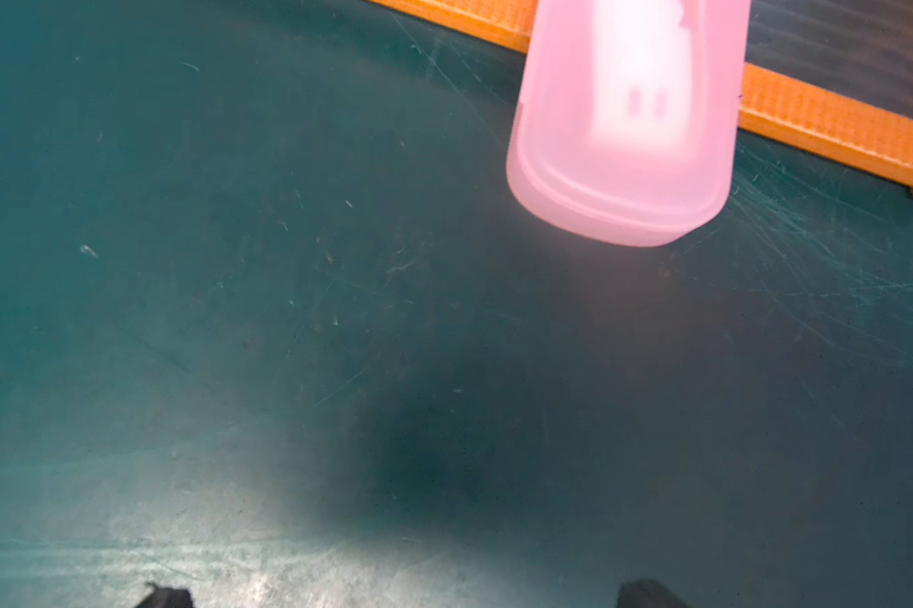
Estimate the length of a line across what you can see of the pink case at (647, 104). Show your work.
True span ≈ 7.7 cm
Edges: (522, 88), (737, 117)
Span in pixels = √((737 − 522)² + (117 − 88)²) = 217 px
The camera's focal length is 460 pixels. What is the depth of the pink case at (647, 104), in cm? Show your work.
Depth = focal length × true span / span in pixels = 460 × 7.7 / 217 = 16.3 cm
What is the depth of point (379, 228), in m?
0.191
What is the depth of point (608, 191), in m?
0.155
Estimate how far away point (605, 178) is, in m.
0.156
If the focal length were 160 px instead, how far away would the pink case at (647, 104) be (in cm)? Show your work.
Depth = focal length × true span / span in pixels = 160 × 7.7 / 217 = 5.7 cm
